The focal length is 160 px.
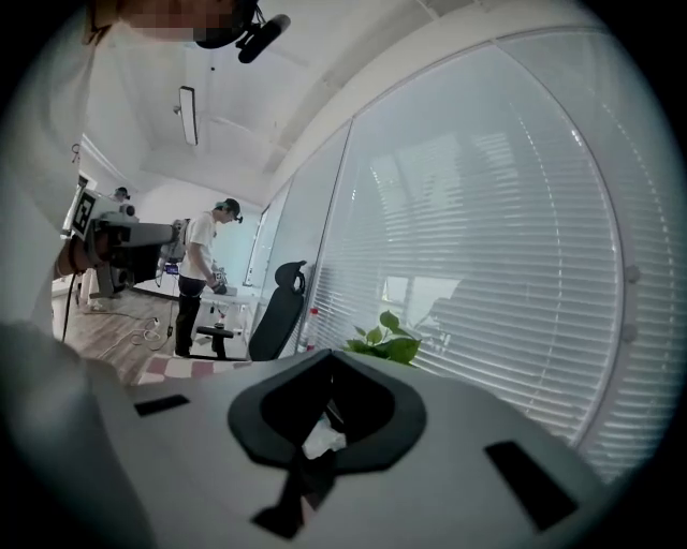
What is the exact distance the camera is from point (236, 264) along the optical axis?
11.164ft

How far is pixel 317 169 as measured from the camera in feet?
4.086

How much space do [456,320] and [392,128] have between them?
0.898m

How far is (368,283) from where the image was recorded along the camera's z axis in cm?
59.6

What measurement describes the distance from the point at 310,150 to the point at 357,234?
1.526 meters

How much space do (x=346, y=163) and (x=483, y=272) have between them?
947 mm

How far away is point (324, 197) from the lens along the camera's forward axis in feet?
3.302

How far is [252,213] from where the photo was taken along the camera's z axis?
3.471 m

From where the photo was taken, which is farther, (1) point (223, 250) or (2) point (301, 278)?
(1) point (223, 250)

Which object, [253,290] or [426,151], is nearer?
[426,151]

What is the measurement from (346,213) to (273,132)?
9.372 feet

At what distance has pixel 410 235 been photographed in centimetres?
49.1

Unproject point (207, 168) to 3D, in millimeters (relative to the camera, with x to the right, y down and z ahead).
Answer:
(-2940, -2364, 2673)

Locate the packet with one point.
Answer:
[319,438]

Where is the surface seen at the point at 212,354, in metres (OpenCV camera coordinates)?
(-0.891, 0.574, 0.902)

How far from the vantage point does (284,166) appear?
253.7cm

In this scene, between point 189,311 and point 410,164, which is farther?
point 189,311

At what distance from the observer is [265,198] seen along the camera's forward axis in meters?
3.572
